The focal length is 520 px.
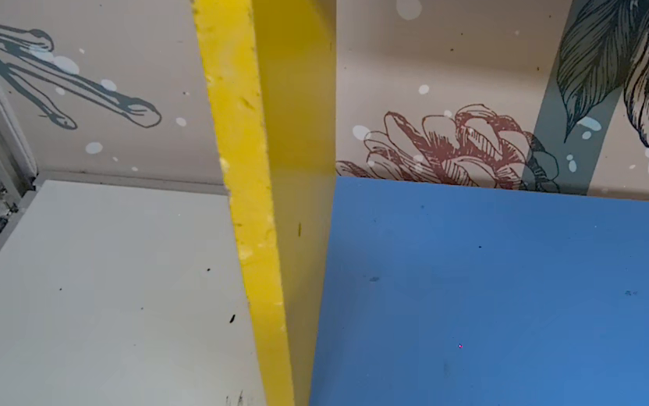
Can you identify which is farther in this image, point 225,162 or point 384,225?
point 384,225

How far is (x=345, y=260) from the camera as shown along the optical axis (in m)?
0.37

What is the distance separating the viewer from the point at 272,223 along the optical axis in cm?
16.2

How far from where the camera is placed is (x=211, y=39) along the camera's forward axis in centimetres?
12.4

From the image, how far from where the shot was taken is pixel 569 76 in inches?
19.87

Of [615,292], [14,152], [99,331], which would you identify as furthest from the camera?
[14,152]

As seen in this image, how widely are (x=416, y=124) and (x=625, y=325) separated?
312 millimetres

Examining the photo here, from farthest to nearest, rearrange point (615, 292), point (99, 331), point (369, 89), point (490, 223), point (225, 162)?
point (369, 89) → point (99, 331) → point (490, 223) → point (615, 292) → point (225, 162)

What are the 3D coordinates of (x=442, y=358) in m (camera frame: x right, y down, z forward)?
(0.073, 0.089, 0.314)

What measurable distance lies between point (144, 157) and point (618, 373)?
52.6 centimetres

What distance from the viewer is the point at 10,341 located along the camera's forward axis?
1.663 feet

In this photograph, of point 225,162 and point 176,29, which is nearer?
point 225,162

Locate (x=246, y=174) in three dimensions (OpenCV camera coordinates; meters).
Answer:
(-0.019, -0.007, 0.150)

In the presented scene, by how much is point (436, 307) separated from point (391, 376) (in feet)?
0.18

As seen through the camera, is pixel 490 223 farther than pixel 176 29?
No

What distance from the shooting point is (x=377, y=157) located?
60.4 centimetres

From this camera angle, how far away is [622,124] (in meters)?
0.53

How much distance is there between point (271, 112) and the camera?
0.475ft

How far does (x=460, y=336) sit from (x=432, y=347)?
2.0 cm

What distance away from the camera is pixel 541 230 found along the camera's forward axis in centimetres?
37.9

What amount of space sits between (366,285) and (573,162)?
35.4cm

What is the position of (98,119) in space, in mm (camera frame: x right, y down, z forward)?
(-217, -78, 620)

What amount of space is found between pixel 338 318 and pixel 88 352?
0.26 meters
